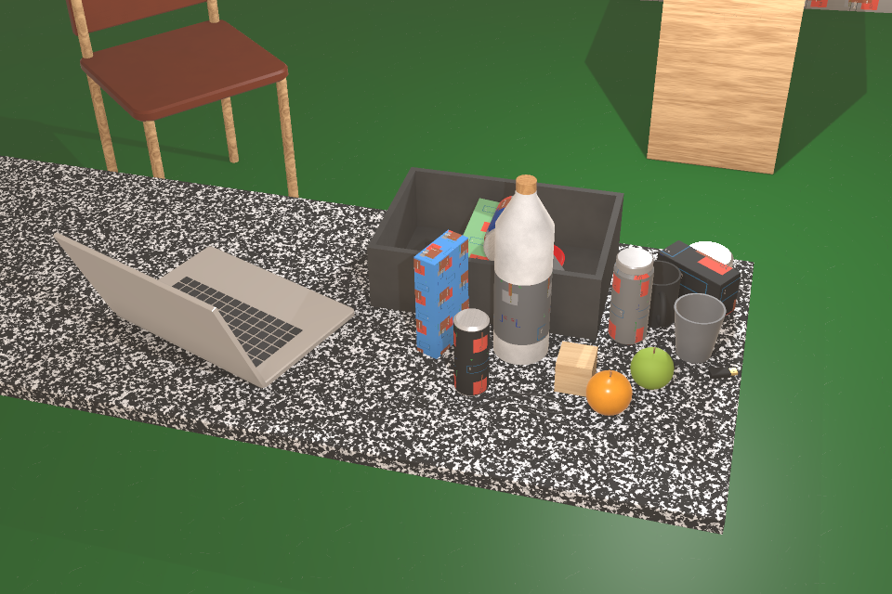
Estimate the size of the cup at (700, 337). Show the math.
Actual span ≈ 10.8 cm
Opposite edges: (700, 293), (700, 362)
Apparent span = 362 - 293 = 69 px
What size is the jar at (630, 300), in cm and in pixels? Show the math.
Actual span ≈ 15.9 cm
Opposite edges: (626, 344), (635, 248)
Apparent span = sqrt((635 - 626)^2 + (344 - 248)^2) = 96 px
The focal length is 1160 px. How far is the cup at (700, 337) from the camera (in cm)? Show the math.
Distance = focal length * actual span / apparent span = 1160 * 10.8 / 69 = 181.6 cm
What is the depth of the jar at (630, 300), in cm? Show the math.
Distance = focal length * actual span / apparent span = 1160 * 15.9 / 96 = 192.1 cm
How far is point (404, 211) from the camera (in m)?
2.020
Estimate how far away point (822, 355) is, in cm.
280.4
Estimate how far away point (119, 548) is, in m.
2.349
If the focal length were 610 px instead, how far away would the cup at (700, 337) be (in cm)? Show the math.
Distance = focal length * actual span / apparent span = 610 * 10.8 / 69 = 95.5 cm
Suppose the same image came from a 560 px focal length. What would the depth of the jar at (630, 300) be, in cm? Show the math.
Distance = focal length * actual span / apparent span = 560 * 15.9 / 96 = 92.8 cm
